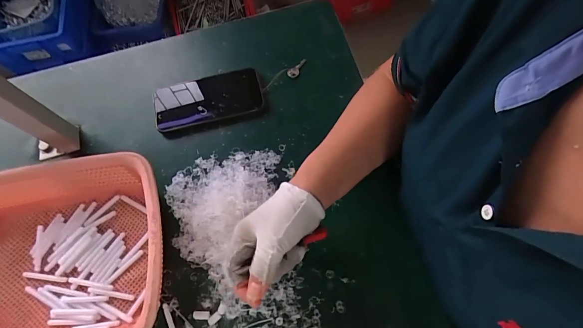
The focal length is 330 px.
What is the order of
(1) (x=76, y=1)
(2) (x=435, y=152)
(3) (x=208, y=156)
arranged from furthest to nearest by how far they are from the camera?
(1) (x=76, y=1) > (3) (x=208, y=156) > (2) (x=435, y=152)

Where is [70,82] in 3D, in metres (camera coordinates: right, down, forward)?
(-0.357, -0.132, 0.527)

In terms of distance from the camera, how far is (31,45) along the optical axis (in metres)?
1.063

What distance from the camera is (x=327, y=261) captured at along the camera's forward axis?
40.7 centimetres

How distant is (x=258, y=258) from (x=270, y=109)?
0.788 feet

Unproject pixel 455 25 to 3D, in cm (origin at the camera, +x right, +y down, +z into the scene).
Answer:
(13.4, -11.3, 26.7)

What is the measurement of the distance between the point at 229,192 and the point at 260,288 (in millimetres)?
140

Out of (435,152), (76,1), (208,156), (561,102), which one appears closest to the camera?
(561,102)

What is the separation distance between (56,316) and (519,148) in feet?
1.663

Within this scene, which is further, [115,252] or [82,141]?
[82,141]

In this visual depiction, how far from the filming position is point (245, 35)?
1.725 ft

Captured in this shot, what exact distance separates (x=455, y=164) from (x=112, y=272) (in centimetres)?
41.2

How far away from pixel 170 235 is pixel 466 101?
37.1cm

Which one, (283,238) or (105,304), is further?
(105,304)

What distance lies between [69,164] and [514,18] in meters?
0.462

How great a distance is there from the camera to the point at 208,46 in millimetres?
524

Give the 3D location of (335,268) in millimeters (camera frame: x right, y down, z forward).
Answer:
(55, 130, 405)

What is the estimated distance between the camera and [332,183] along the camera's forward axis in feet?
1.188

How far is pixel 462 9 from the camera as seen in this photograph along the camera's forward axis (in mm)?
261

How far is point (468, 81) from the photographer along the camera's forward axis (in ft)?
0.838

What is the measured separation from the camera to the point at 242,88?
0.483 m

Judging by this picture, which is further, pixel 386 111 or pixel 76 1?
pixel 76 1

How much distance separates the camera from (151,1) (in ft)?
3.863
